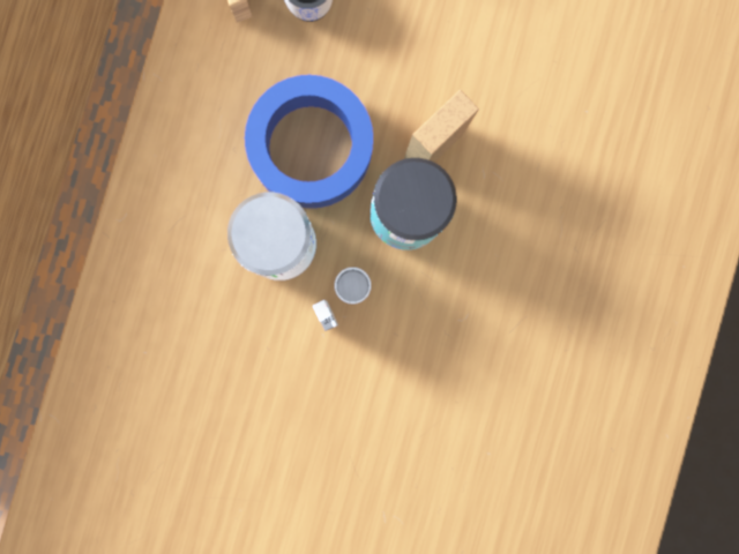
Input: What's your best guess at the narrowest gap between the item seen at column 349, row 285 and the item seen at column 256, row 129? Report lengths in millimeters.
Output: 62
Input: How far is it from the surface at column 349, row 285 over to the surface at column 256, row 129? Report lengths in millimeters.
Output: 161
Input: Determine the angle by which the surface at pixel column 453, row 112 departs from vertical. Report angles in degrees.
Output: 90
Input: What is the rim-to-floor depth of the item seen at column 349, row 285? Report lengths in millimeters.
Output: 38
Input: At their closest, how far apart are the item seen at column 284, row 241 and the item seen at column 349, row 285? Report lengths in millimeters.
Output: 28
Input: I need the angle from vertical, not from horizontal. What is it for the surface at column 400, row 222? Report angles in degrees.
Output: 90
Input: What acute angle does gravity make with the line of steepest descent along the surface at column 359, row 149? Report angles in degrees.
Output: 90
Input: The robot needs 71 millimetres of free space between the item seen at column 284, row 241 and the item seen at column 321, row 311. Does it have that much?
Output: No
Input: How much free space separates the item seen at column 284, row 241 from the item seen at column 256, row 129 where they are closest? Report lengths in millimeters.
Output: 4
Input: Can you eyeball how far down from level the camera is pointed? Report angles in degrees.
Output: 88
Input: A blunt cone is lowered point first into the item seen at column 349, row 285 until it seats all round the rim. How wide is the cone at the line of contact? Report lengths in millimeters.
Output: 28
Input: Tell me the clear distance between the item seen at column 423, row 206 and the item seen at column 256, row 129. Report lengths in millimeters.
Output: 18
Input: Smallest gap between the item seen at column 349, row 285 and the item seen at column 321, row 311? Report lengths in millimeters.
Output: 11
